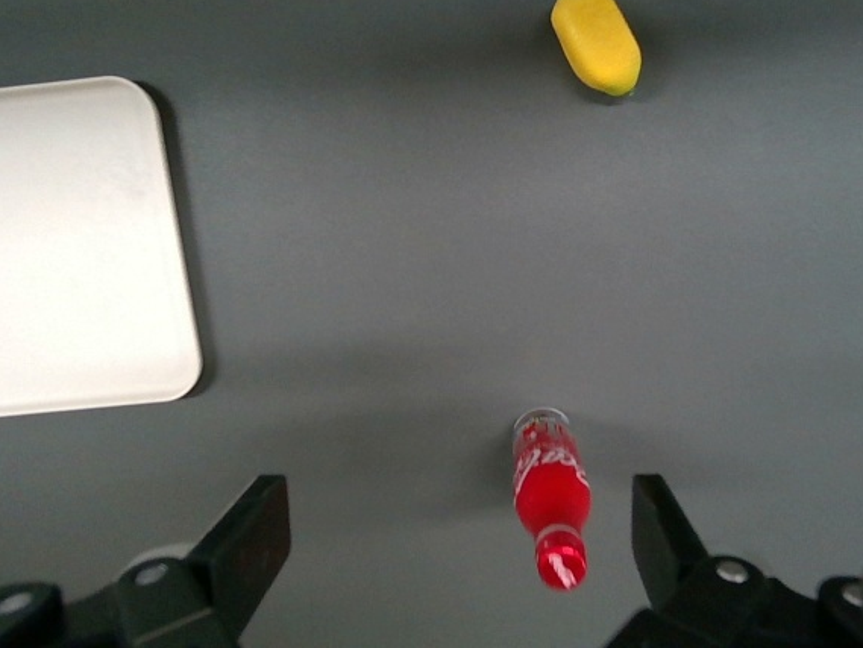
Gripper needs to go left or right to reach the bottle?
right

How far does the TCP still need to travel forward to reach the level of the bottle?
approx. 196 mm

